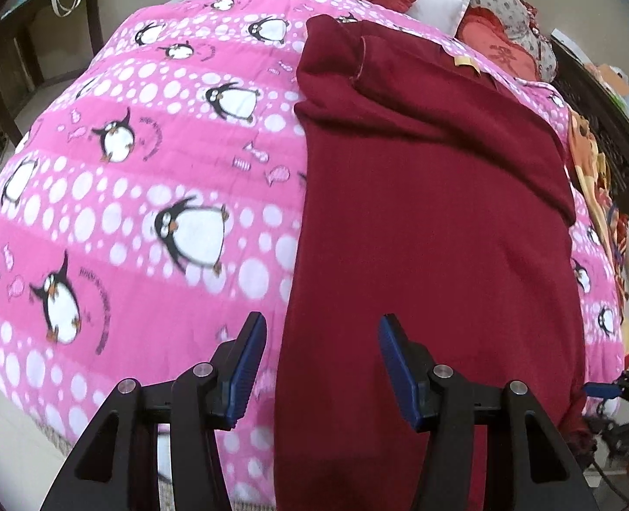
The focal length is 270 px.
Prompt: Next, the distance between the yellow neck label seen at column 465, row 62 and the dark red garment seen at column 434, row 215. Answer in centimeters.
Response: 25.6 cm

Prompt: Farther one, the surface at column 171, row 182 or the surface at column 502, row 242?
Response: the surface at column 502, row 242

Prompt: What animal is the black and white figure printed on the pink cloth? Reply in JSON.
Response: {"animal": "penguin"}

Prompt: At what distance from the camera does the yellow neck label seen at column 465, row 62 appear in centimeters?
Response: 24.6 cm

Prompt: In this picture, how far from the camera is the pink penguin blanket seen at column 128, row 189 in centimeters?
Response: 15.4 cm

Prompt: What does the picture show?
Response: Black gripper jaws with blue pads are in front of a bed with a printed pink cover and a dark red garment laid on it.

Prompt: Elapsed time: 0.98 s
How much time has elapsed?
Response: 0.98 s

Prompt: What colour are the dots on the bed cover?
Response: White

